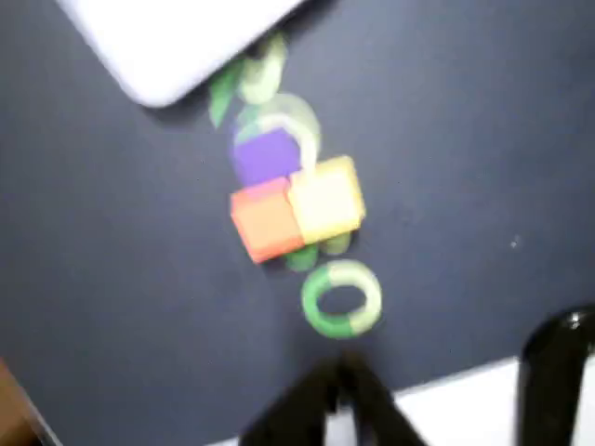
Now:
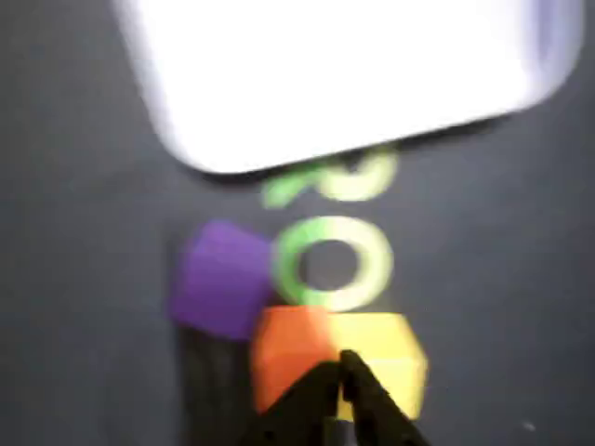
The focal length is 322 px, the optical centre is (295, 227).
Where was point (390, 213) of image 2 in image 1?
[303, 89]
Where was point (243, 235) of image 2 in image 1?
[201, 151]
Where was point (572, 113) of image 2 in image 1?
out of view
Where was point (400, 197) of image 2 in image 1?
[305, 73]
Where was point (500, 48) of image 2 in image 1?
out of view
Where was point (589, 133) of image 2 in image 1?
out of view
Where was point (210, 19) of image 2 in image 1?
out of view
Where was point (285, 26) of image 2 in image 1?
out of view
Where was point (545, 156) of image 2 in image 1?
out of view
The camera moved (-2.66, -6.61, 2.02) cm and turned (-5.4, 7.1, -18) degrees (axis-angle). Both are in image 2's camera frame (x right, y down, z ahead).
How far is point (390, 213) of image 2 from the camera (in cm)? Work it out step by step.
In image 1: (303, 89)
Lens distortion: small
Without the rotation = (303, 89) rotated by (5.4, -7.1, 18) degrees = (312, 56)
Parallax in y = 56 - 213 = -157 px
Pixels from centre = 56 - 227 = -171 px
Depth = (focal length * move down - pixels from centre * move ahead) / parallax = (322 * (-6.61) - (-171) * 2.02) / (-157) = (-2128.42 - (-345.42)) / (-157) = -1783 / (-157) = 11.4 cm
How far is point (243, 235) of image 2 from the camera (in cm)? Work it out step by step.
In image 1: (201, 151)
Lens distortion: small
Without the rotation = (201, 151) rotated by (5.4, -7.1, 18) degrees = (188, 81)
Parallax in y = 81 - 235 = -154 px
Pixels from centre = 81 - 227 = -146 px
Depth = (focal length * move down - pixels from centre * move ahead) / parallax = (322 * (-6.61) - (-146) * 2.02) / (-154) = (-2128.42 - (-294.92)) / (-154) = -1833.5 / (-154) = 11.9 cm
